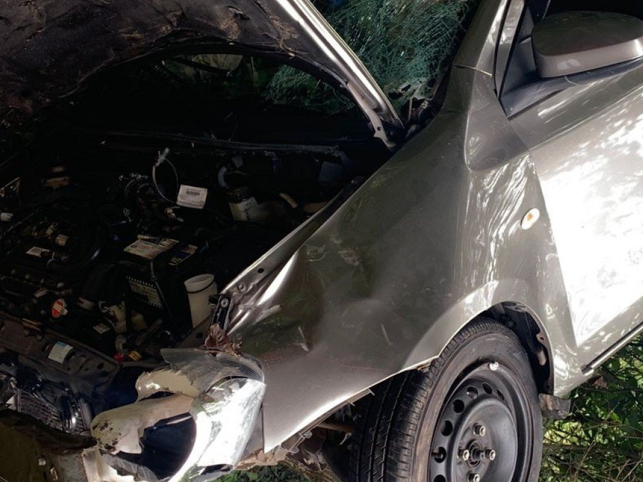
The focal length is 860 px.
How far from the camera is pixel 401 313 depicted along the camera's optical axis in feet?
7.12

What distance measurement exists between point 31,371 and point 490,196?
130 cm

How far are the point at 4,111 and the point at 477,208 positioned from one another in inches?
66.5

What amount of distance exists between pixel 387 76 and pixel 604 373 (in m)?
2.45

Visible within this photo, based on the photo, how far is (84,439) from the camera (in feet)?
6.32

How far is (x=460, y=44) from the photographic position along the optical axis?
236 centimetres

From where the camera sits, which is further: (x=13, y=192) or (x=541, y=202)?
(x=13, y=192)

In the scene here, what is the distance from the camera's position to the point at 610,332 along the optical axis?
2.82 meters

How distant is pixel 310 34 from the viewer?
208cm

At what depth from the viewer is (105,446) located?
6.07 ft

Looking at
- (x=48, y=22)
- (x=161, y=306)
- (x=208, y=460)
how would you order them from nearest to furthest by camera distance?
(x=208, y=460), (x=161, y=306), (x=48, y=22)

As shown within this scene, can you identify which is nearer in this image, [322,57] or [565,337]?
[322,57]

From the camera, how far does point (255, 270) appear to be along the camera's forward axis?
6.93 feet

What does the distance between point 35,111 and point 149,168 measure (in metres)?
0.63

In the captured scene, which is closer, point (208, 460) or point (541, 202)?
point (208, 460)

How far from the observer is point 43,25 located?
2.74 m

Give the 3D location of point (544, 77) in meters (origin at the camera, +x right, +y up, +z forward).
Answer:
(0.62, 0.45, 2.33)

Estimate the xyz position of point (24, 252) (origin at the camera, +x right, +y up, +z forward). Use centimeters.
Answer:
(-86, -3, 263)

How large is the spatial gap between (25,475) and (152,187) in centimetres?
89

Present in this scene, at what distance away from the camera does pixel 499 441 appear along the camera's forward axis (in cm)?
259

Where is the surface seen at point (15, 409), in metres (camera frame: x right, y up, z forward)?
(-0.80, -0.44, 2.37)

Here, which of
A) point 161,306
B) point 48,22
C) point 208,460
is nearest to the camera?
point 208,460

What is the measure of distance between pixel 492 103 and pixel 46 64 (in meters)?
1.50
